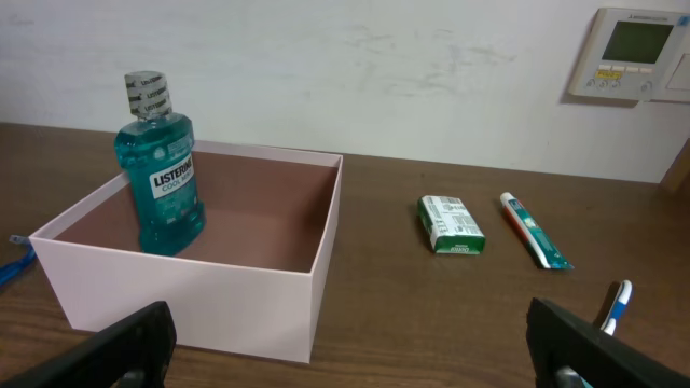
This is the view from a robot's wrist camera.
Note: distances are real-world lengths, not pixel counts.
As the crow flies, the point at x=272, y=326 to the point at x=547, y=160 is 58.2 centimetres.
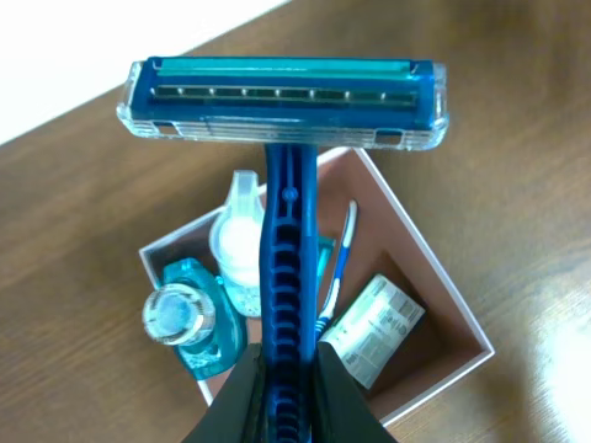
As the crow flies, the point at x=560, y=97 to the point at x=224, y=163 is 37.6 centimetres.
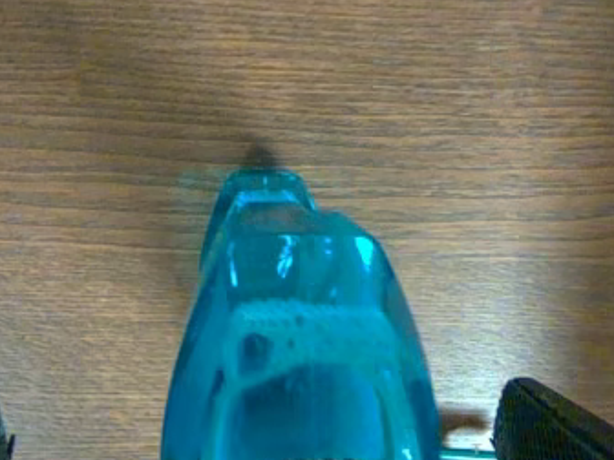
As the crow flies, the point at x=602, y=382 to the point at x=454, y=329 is 6.1 centimetres.
